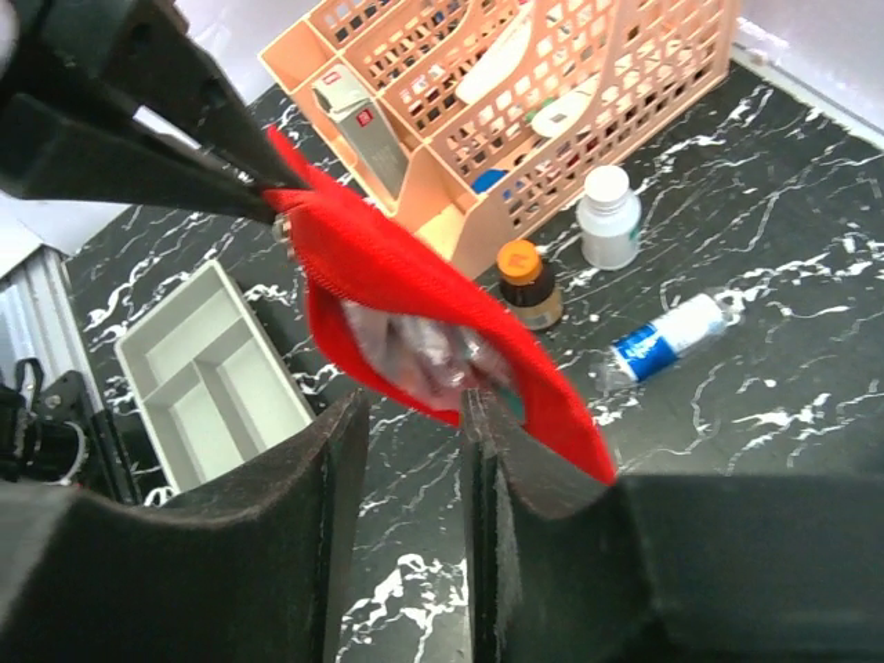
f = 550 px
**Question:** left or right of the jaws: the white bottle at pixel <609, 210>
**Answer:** right

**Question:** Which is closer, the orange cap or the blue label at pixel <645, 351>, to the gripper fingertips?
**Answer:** the orange cap

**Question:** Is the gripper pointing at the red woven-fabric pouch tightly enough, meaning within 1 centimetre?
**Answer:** no

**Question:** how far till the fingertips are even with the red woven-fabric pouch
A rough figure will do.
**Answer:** approximately 4 centimetres

